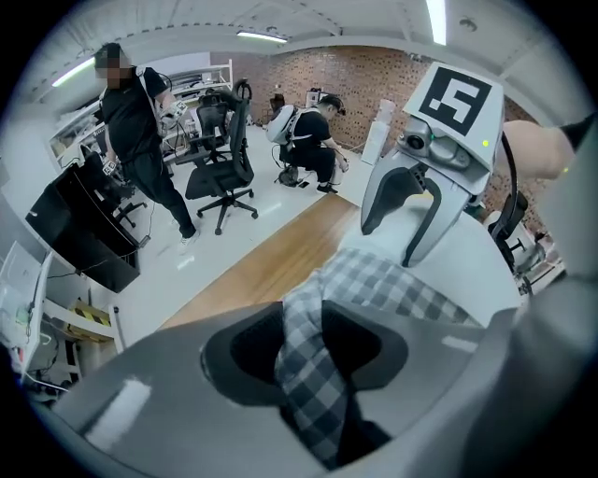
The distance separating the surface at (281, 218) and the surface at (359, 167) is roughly 178.8 centimetres.
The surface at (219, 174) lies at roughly 89.0 centimetres from the camera.
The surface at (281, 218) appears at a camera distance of 127.6 centimetres.
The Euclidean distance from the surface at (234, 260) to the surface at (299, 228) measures 83.0 centimetres.
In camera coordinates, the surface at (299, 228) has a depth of 34.6 centimetres.
